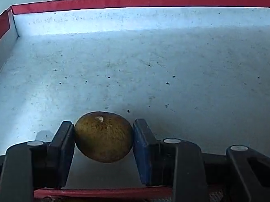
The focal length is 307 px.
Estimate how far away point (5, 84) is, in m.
0.238
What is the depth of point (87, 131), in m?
0.142
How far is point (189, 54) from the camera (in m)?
0.252
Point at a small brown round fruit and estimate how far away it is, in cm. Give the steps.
Position in the image: (103, 137)
Edges: (103, 111), (103, 163)
Apparent size = 163 − 111 = 52 px
True size ≈ 2.5 cm
Depth = focal length × true size / apparent size = 307 × 2.5 / 52 = 14.8 cm
